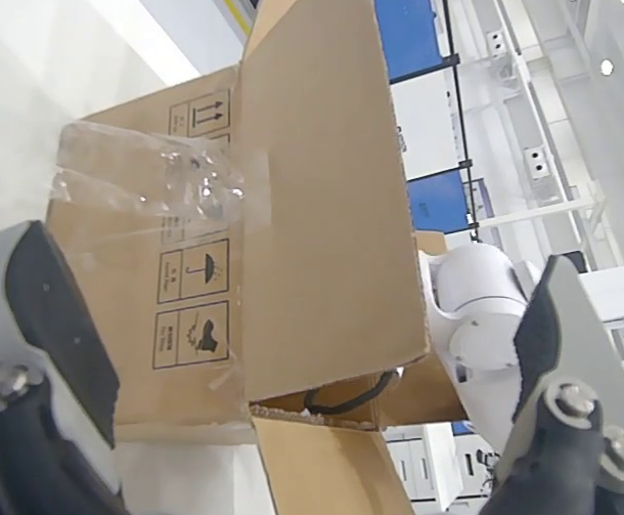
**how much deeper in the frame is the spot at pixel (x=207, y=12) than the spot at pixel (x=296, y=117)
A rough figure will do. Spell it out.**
Two hundred one centimetres.

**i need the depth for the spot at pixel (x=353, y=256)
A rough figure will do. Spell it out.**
Twenty-two centimetres.

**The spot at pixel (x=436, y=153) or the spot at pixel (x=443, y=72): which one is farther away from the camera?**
The spot at pixel (x=436, y=153).

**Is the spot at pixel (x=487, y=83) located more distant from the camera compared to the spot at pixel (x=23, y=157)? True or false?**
True.

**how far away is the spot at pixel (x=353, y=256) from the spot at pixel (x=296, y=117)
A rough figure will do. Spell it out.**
Nine centimetres.

